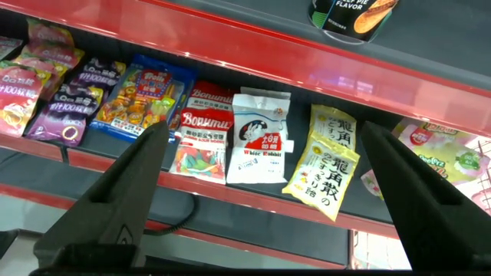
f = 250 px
the dark can at (x=351, y=18) distance from viewpoint (centimeters) = 20.1
the red edge strip at (x=55, y=202) vs the white packet at (x=256, y=167) farther = red edge strip
estimated depth of the yellow packet at (x=323, y=175) (centimeters) = 60.5
the white packet at (x=256, y=167) width (real) (centimeters) = 12.1
the yellow packet at (x=323, y=175) width across (centimeters) = 12.7
